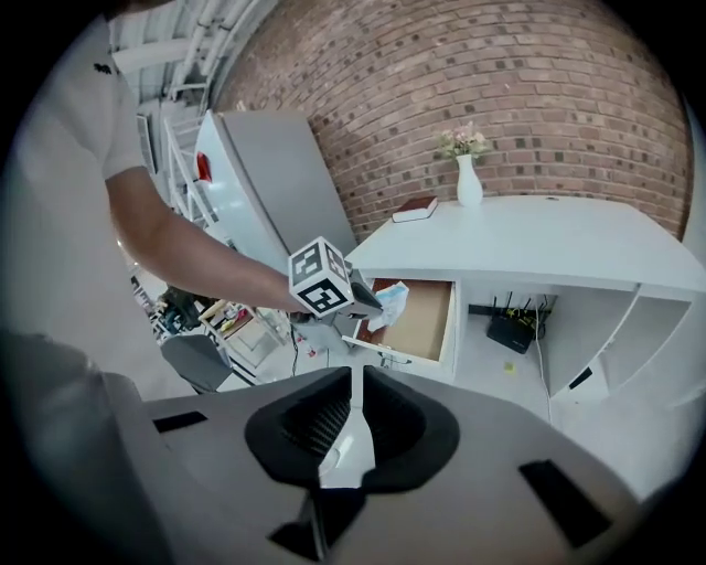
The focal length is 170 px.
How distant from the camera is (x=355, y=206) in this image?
3.605 ft

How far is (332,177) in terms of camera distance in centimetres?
103.6

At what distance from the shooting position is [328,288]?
0.620 ft

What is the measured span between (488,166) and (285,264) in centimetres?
108.5

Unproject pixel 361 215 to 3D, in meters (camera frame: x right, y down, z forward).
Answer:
(0.056, -0.463, 1.122)

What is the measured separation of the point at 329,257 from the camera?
0.637 feet

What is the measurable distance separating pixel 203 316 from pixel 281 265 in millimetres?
985

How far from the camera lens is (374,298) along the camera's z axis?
0.349 metres

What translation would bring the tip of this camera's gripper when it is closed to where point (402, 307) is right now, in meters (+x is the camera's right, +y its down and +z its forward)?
(0.110, 0.001, 0.235)

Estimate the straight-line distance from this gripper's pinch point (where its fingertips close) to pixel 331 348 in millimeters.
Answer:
1250

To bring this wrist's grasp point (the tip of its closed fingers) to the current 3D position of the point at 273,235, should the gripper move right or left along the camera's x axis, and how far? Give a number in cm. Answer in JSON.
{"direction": "left", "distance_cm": 36.2}

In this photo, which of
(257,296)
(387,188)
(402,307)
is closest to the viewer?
(257,296)

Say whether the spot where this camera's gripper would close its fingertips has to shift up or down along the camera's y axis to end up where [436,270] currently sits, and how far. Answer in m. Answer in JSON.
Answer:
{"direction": "up", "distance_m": 0.078}

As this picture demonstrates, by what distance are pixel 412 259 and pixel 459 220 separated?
0.298 meters

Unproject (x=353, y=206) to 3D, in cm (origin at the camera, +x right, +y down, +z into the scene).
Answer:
(0.2, -52.4, 110.7)

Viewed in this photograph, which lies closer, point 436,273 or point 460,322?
point 436,273

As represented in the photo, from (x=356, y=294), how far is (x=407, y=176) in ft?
2.660

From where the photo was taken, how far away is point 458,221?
522 mm

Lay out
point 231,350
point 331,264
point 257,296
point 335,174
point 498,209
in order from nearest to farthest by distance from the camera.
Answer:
1. point 331,264
2. point 257,296
3. point 498,209
4. point 335,174
5. point 231,350

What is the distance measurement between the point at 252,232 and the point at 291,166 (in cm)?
40.5

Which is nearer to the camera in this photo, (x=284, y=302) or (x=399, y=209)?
(x=284, y=302)

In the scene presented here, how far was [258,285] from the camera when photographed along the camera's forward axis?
0.685 feet

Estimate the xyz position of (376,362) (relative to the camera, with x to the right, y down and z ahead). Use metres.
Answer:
(0.159, 0.548, 1.060)

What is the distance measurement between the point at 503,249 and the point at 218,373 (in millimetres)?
1412

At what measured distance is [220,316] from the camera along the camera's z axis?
7.338 ft

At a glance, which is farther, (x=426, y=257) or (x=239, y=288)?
(x=426, y=257)

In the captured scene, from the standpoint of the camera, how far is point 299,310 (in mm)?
251
